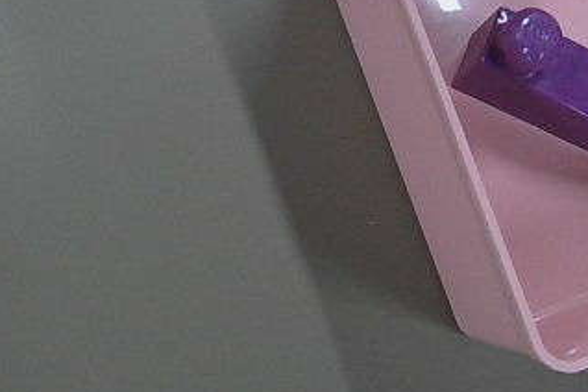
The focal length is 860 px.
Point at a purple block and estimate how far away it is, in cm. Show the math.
Location: (524, 67)
Opposite edges: (540, 128), (579, 45)
Span in the image = sqrt((579 - 540)^2 + (128 - 45)^2) = 92 px
Real span ≈ 4.3 cm
Depth = focal length * real span / span in the image = 860 * 4.3 / 92 = 40.2 cm
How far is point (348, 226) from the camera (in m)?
0.407
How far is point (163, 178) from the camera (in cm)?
39.5
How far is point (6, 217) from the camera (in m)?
0.379
